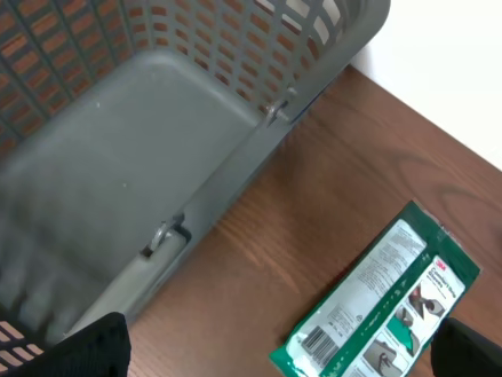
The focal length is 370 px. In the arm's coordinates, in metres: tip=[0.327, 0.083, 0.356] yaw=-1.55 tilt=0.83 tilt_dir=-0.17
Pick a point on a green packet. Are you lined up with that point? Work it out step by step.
Green packet: pixel (349, 353)
Spot straight below the gripper: (217, 343)
Error right in the picture ~ 0.149 m
Error up in the picture ~ -0.009 m
Picture right, in the arm's axes = (cos(yaw), sin(yaw)) = (cos(-1.55), sin(-1.55)) = (0.021, -1.000)
Picture up, in the arm's axes = (-sin(yaw), cos(yaw)) = (1.000, 0.021)
Move = error right * picture right + error up * picture up = 0.149 * (0.021, -1.000) + (-0.009) * (1.000, 0.021) = (-0.006, -0.149) m
Goal = tip + move = (0.327, 0.083) + (-0.006, -0.149) = (0.321, -0.066) m
Length of the move = sqrt((-0.006)**2 + (-0.149)**2) = 0.149 m
Lined up (within 0.02 m)? 0.149 >= 0.02, so no
